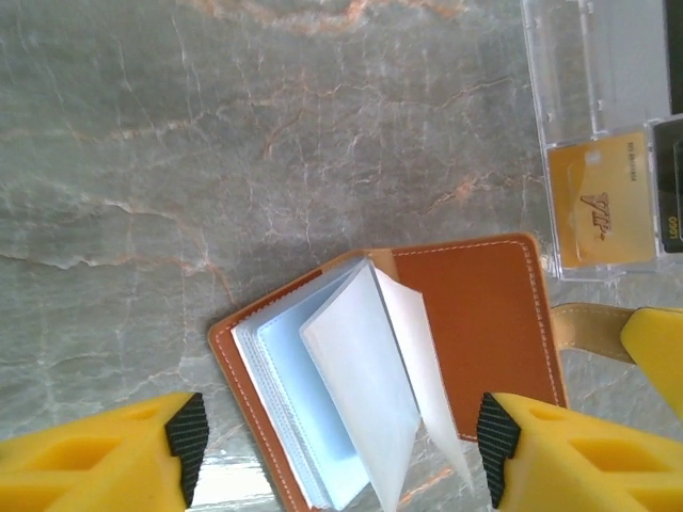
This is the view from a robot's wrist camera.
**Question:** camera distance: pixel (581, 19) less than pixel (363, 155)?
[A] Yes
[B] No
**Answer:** B

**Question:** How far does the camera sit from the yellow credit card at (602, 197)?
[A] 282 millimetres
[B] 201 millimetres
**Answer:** A

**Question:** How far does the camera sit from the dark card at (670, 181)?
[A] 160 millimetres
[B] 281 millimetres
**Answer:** B

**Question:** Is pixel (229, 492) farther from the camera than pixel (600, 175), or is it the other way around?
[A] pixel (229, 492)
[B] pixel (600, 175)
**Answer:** B

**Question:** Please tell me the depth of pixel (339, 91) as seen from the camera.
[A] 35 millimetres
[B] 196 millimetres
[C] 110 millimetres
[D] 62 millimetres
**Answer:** B

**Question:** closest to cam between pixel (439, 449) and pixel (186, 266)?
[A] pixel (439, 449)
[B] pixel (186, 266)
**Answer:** B

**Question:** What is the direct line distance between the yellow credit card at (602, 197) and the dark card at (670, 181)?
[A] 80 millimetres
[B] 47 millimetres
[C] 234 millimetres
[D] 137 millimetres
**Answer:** B

